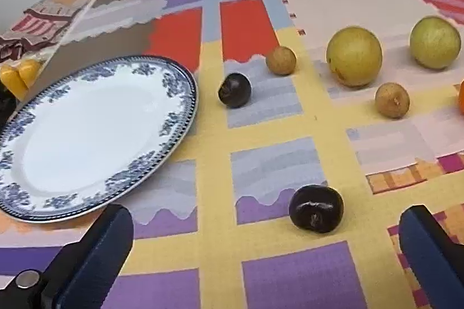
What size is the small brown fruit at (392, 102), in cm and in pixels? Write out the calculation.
Real span: about 2.7 cm
Opposite edges: (392, 82), (392, 118)
Span in the image = 118 - 82 = 36 px
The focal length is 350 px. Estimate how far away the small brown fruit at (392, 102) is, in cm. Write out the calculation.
Distance from the camera = focal length * real span / span in the image = 350 * 2.7 / 36 = 26.3 cm
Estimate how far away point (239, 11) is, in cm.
44.8
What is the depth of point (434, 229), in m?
0.089
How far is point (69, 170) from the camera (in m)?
0.248
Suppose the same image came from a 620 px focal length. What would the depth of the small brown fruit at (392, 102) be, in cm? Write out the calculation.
Distance from the camera = focal length * real span / span in the image = 620 * 2.7 / 36 = 46.5 cm
